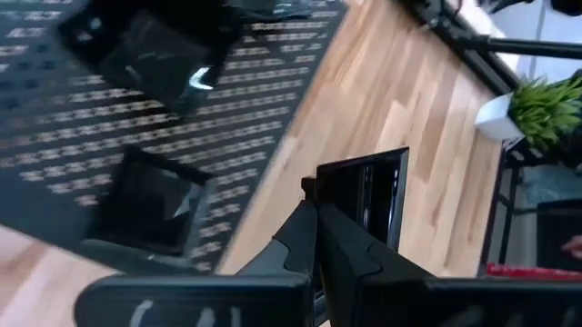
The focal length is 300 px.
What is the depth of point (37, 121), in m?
0.180
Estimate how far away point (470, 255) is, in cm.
56.3
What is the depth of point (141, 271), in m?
0.194
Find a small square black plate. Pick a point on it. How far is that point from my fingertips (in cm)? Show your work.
Where the fingertips would meet: at (320, 217), depth ≈ 11.0 cm
Small square black plate: at (152, 204), depth ≈ 20.0 cm
Forward = object depth - fingertip depth = 20.0 - 11.0 = 9.0 cm
Right of the fingertips ≈ -10.6 cm
Down from the fingertips ≈ 0.7 cm
Straight-line distance = √(forward² + right² + down²) = √(9.0² + (-10.6)² + 0.7²) = 13.9 cm
